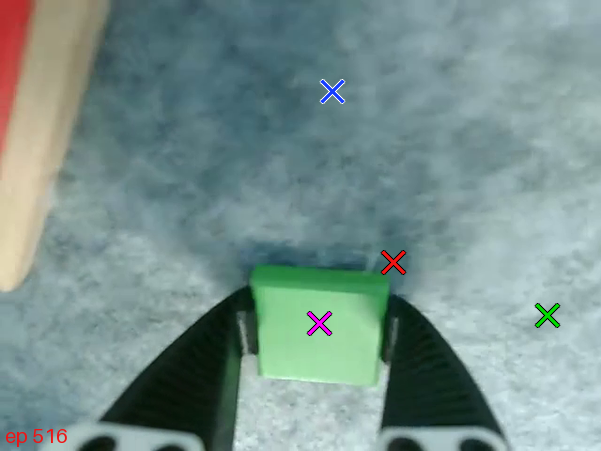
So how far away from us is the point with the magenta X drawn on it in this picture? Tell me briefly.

Depth: 111 mm.

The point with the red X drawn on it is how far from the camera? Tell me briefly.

It's 112 mm away.

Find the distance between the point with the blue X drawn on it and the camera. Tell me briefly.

Looks like 93 mm.

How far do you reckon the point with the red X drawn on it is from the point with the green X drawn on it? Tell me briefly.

45 mm

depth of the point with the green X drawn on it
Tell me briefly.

Looks like 116 mm.

